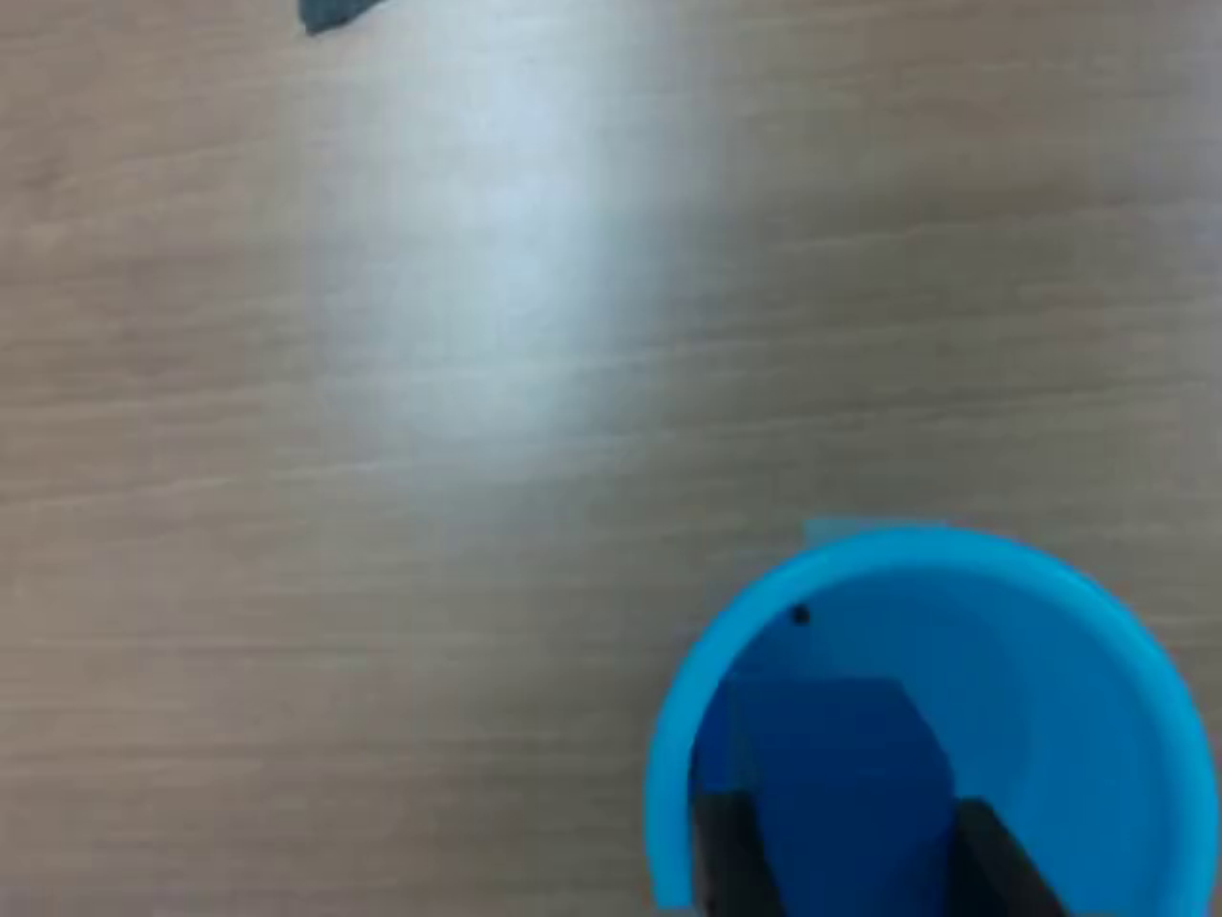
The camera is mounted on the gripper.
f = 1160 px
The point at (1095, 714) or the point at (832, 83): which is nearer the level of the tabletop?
It's the point at (832, 83).
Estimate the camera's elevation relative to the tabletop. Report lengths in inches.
The camera is at 11.3in.
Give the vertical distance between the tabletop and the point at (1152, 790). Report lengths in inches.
Its height is 2.3in.
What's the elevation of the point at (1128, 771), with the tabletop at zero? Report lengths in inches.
It's 2.0in up.
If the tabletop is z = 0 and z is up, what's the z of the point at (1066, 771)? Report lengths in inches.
It's 0.9in up.
